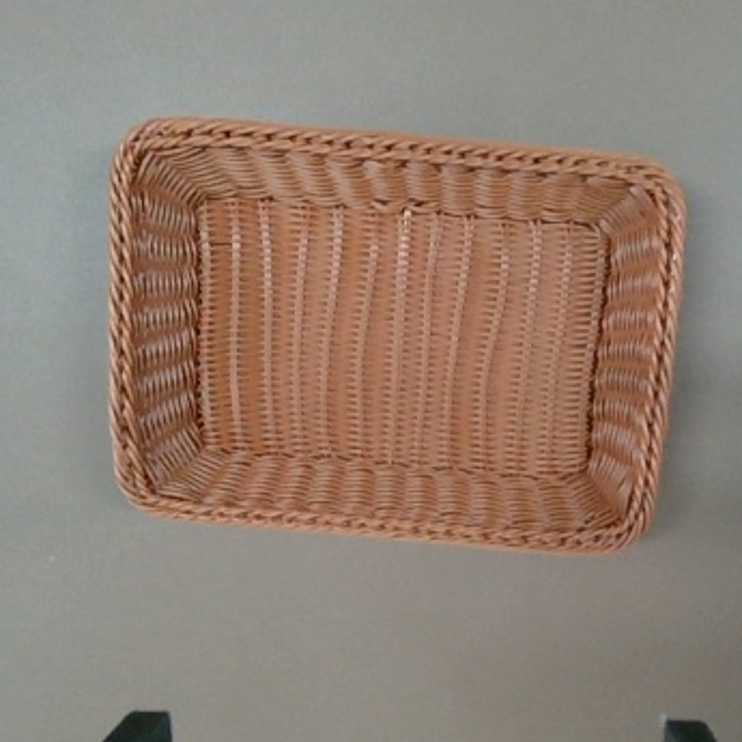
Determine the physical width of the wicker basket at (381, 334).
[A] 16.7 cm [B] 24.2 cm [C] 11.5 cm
B
